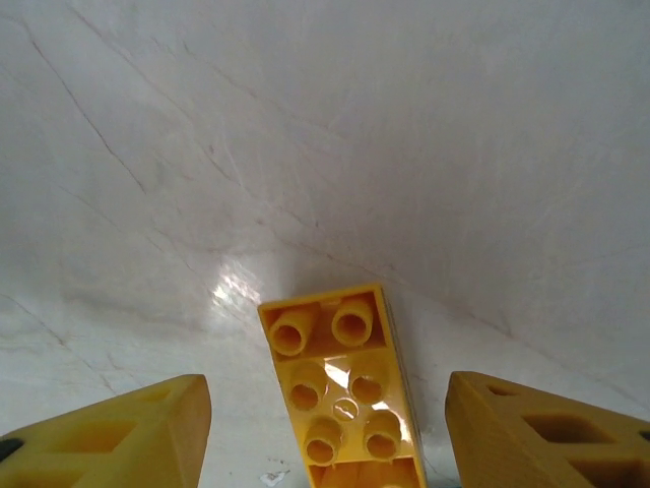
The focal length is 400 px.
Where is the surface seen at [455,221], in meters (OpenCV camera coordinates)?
(0.036, -0.006, 0.105)

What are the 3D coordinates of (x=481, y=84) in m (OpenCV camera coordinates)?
(0.039, -0.039, 0.097)

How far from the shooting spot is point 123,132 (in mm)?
118

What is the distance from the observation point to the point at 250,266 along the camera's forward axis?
12.0cm

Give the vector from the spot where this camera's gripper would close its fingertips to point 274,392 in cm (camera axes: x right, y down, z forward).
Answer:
(-1.6, 1.2, 3.6)

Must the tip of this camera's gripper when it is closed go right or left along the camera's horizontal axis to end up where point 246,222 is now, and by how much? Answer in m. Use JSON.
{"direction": "left", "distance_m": 0.023}

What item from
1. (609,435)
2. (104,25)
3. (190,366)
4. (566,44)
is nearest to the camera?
(609,435)

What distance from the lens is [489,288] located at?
10.7 centimetres

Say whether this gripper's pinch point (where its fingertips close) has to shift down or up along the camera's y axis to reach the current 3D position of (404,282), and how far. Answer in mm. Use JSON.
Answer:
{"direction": "up", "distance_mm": 25}

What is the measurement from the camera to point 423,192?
0.105m

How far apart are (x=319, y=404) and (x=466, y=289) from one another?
50 mm

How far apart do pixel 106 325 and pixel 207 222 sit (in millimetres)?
55

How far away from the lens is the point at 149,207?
122mm

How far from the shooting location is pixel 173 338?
0.431 ft

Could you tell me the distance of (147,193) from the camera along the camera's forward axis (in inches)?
4.77

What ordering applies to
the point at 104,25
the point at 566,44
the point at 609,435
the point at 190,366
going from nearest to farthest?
the point at 609,435, the point at 566,44, the point at 104,25, the point at 190,366

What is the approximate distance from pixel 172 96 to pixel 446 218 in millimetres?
84

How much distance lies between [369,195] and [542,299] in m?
0.054

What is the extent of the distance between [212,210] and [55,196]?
5.5 cm

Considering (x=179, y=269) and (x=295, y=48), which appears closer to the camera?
(x=295, y=48)

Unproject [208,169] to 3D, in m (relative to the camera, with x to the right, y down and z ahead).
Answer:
(-0.032, -0.022, 0.116)

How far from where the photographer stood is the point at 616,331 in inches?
4.06

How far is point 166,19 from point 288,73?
0.124 feet

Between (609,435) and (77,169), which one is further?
(77,169)

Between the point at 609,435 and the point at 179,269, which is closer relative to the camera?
the point at 609,435

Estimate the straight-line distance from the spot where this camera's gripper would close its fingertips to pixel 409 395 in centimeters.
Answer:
3.1

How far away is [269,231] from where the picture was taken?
11.6 centimetres
